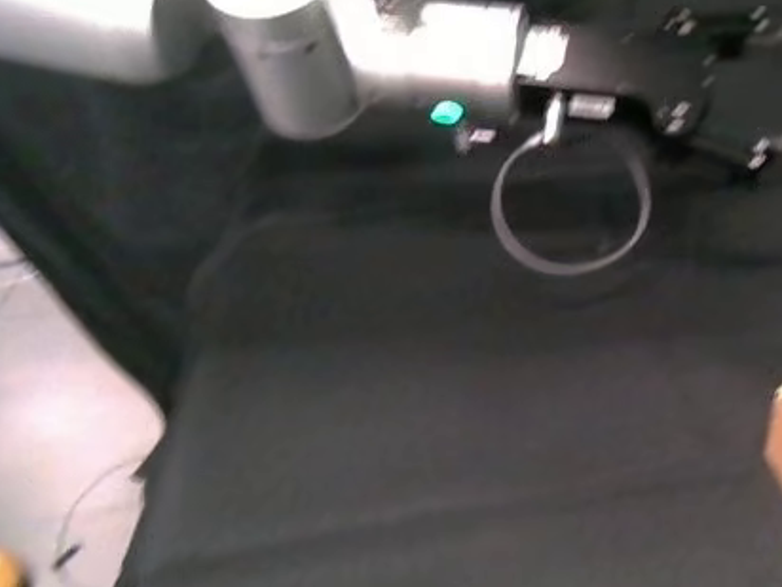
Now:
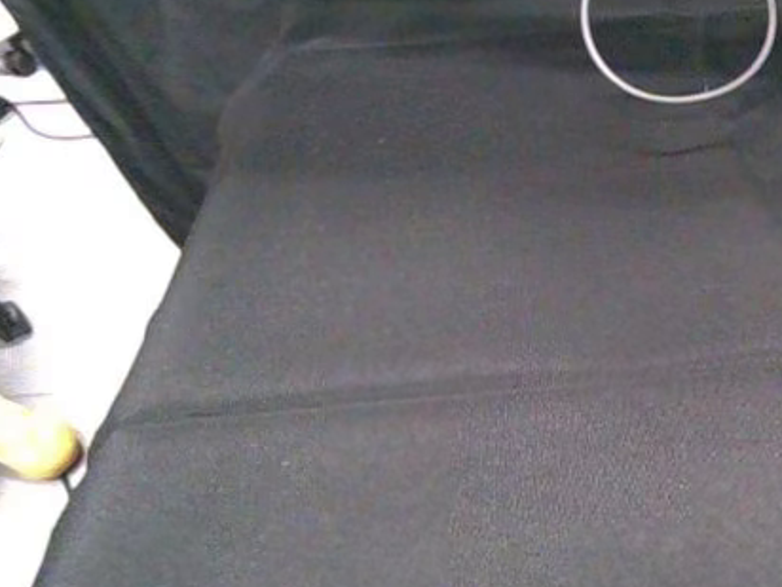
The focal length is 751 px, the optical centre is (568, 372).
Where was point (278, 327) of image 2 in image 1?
[266, 485]
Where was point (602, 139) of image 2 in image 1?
[521, 295]
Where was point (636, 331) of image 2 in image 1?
[558, 464]
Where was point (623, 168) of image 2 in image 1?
[539, 320]
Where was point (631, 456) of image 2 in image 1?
[559, 569]
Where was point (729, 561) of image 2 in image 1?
out of view
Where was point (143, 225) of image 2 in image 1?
[81, 348]
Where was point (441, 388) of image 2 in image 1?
[406, 526]
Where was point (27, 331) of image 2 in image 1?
out of view
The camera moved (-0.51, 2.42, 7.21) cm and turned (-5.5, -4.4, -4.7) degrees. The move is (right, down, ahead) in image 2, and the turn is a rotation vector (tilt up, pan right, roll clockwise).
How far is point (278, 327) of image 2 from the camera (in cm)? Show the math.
Match in image 1: (266, 485)
Lens distortion: small
Without the rotation = (266, 485) rotated by (5.5, 4.4, 4.7) degrees = (328, 388)
Shift in y = 388 - 327 = 61 px
Pixels from centre = 388 - 372 = 16 px
Depth = (focal length * move down - pixels from centre * move ahead) / shift = (751 * 2.42 - 16 * 7.21) / 61 = (1817.42 - 115.36) / 61 = 1702.06 / 61 = 27.9 cm
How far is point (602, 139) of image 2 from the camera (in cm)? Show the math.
Match in image 1: (521, 295)
Lens distortion: small
Without the rotation = (521, 295) rotated by (5.5, 4.4, 4.7) degrees = (588, 220)
Shift in y = 220 - 139 = 81 px
Pixels from centre = 220 - 372 = -152 px
Depth = (focal length * move down - pixels from centre * move ahead) / shift = (751 * 2.42 - (-152) * 7.21) / 81 = (1817.42 - (-1095.92)) / 81 = 2913.34 / 81 = 36.0 cm
